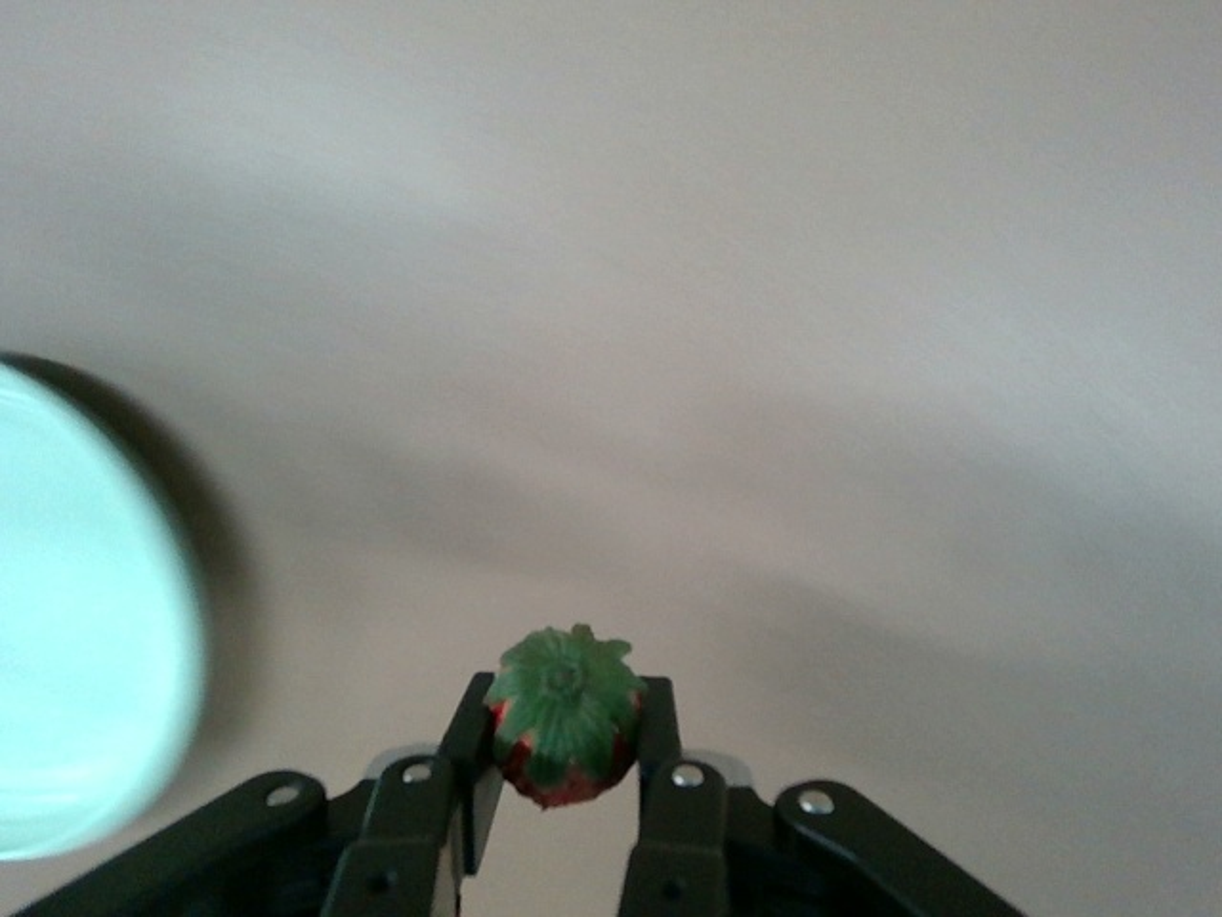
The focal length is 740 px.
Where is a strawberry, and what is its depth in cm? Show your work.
Pixel: (562, 698)
Opposite edges: (554, 628), (583, 799)
Apparent size = sqrt((583 - 554)^2 + (799 - 628)^2) = 173 px
Actual size ≈ 3.2 cm
Distance from the camera = focal length * actual size / apparent size = 740 * 3.2 / 173 = 13.7 cm
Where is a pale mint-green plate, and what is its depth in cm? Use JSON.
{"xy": [100, 600], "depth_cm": 28.0}
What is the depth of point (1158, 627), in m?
0.25
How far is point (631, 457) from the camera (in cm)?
25.4
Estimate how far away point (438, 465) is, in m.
0.26
